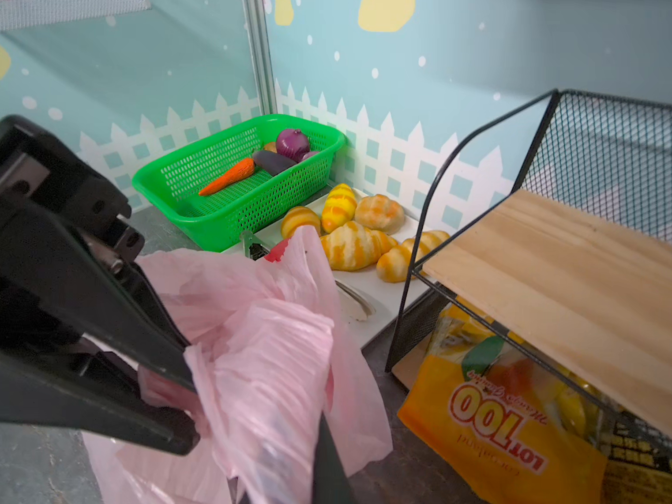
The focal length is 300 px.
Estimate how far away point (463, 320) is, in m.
0.291
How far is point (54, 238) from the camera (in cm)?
9.0
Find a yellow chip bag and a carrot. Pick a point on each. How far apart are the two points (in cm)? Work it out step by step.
Yellow chip bag: pixel (495, 414), depth ~ 23.1 cm
Carrot: pixel (242, 169), depth ~ 68.2 cm
Offset in the image plane ~ 40.6 cm
Depth offset = 68.2 - 23.1 = 45.1 cm
Distance = sqrt(offset in the image plane**2 + depth offset**2) = sqrt(40.6**2 + 45.1**2) = 60.7 cm
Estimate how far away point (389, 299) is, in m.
0.411
